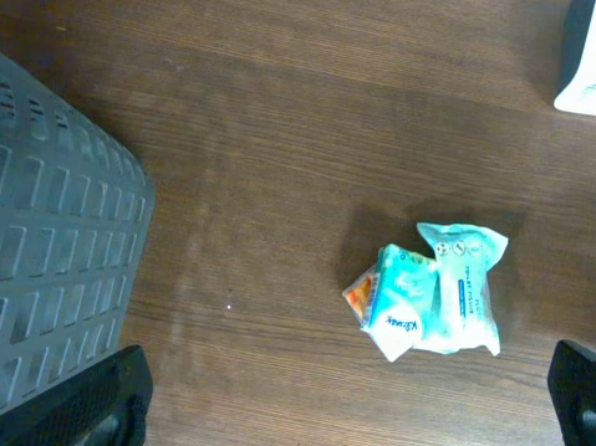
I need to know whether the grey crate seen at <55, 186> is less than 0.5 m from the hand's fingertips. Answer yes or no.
yes
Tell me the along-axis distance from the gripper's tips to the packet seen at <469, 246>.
The packet seen at <469, 246>: 23.6 cm.
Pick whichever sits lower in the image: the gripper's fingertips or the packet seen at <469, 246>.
In the image, the gripper's fingertips appear lower than the packet seen at <469, 246>.
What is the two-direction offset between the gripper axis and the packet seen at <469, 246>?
It's 10.2 cm to the right and 10.1 cm down.
